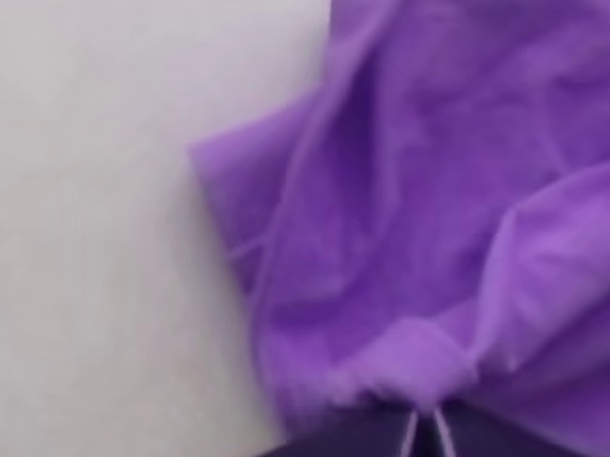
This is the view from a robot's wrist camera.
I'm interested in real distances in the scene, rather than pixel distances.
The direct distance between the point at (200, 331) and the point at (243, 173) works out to 0.041m.
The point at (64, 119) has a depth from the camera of 0.147m.
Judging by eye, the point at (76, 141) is 0.148m from the camera.
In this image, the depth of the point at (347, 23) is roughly 0.146m.
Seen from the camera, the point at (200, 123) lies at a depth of 0.155m.
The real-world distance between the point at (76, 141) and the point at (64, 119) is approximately 0.006m.
